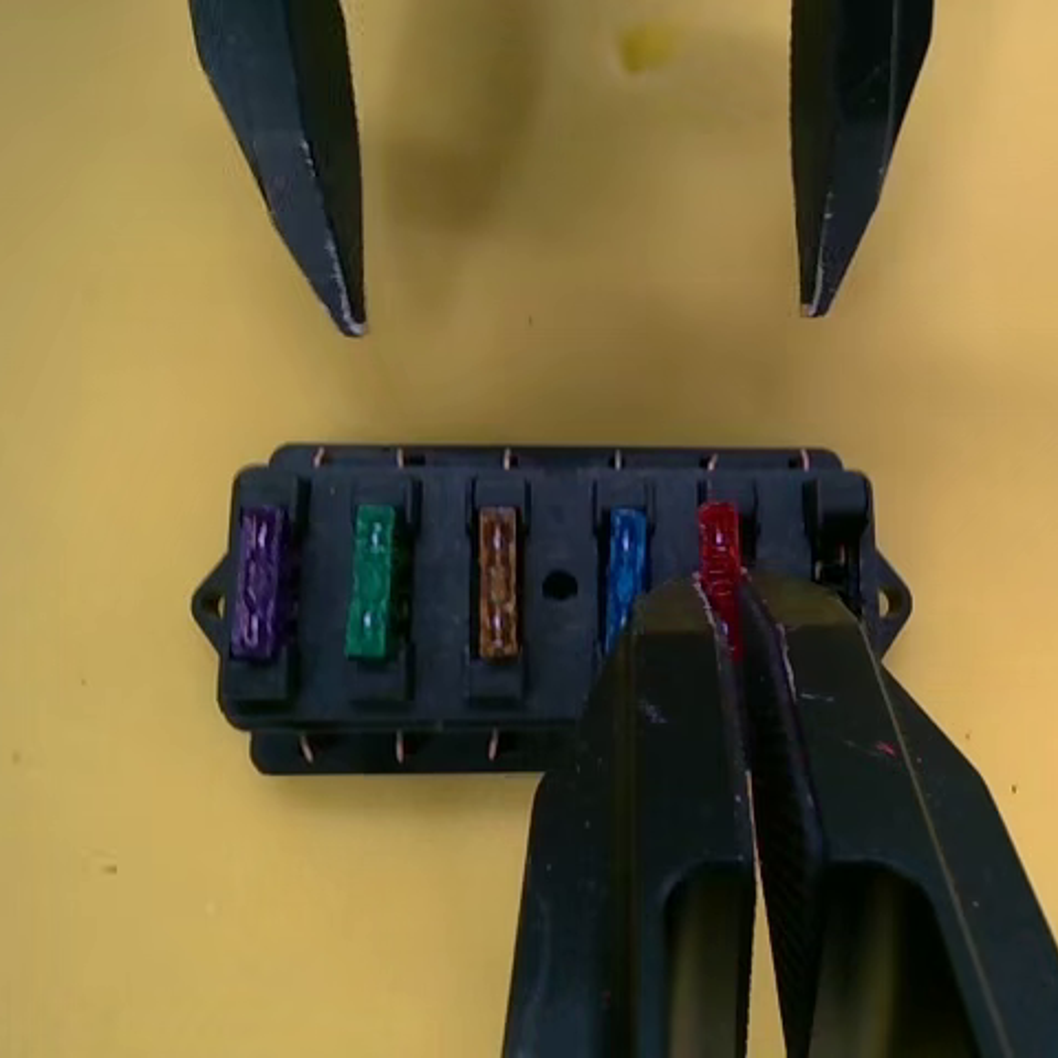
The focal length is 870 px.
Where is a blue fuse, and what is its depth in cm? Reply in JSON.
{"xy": [629, 552], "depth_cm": 11.4}
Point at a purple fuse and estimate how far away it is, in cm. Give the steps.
Location: (256, 629)
Opposite edges: (254, 660), (265, 508)
Size in pixels = sqrt((265 - 254)**2 + (660 - 508)**2) = 152 px
Actual size ~ 1.9 cm
Depth = focal length * actual size / size in pixels = 870 * 1.9 / 152 = 10.9 cm
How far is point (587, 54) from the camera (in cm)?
16.2
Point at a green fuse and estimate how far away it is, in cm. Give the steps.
Location: (369, 616)
Opposite edges: (366, 657), (375, 505)
Size in pixels = sqrt((375 - 366)**2 + (657 - 505)**2) = 152 px
Actual size ~ 1.9 cm
Depth = focal length * actual size / size in pixels = 870 * 1.9 / 152 = 10.9 cm
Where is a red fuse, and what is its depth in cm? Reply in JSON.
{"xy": [721, 552], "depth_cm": 10.6}
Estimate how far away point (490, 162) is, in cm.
15.6
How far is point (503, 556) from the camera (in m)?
0.112
